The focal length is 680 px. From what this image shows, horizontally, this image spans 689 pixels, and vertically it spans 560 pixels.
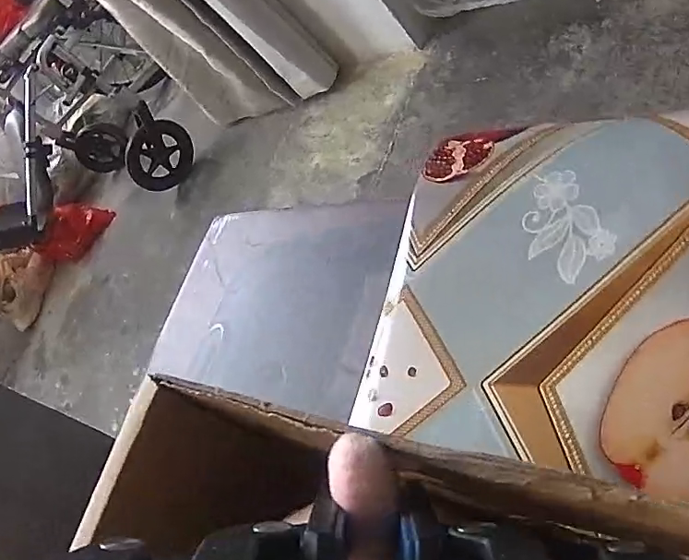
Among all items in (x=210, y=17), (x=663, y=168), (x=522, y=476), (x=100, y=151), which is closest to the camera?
(x=522, y=476)

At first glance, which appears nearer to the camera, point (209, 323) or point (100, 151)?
point (209, 323)

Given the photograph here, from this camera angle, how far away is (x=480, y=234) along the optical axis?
336 millimetres

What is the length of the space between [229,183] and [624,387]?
1.321 metres

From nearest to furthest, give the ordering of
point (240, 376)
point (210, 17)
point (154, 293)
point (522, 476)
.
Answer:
point (522, 476) < point (240, 376) < point (210, 17) < point (154, 293)

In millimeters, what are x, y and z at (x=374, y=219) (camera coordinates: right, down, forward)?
(20, -40, 447)

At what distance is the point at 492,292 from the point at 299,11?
116.7 centimetres

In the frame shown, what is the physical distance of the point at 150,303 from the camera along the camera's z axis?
145.8 cm

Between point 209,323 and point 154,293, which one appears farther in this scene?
point 154,293

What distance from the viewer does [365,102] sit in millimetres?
1322

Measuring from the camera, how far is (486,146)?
0.382 m

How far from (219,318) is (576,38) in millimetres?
860

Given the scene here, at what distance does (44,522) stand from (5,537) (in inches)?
3.34

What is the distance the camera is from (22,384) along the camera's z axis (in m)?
1.706

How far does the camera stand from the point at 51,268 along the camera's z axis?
1.882 metres

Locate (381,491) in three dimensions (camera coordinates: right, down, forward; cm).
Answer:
(0.6, 3.5, 11.2)

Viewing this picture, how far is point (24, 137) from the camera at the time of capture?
1.410 metres

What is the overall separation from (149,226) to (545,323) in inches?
57.90

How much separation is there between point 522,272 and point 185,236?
4.162 ft

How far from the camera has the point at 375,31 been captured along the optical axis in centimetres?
132.0

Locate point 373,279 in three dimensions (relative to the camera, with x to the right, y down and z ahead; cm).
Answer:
(1.7, -0.1, 41.9)

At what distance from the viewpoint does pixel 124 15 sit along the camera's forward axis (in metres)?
1.342
